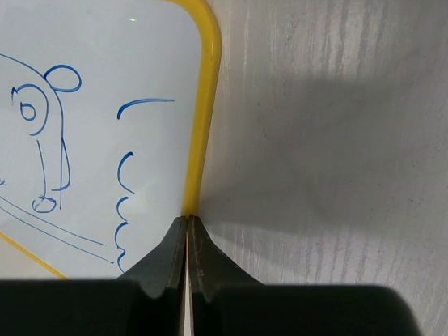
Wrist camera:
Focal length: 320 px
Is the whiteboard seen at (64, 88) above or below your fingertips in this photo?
In the photo, the whiteboard seen at (64, 88) is above the fingertips.
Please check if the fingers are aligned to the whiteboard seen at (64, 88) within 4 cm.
no
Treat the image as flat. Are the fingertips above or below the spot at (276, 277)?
The fingertips appear above the spot at (276, 277) in the image.
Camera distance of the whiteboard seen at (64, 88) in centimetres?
I'd estimate 15.5 cm.
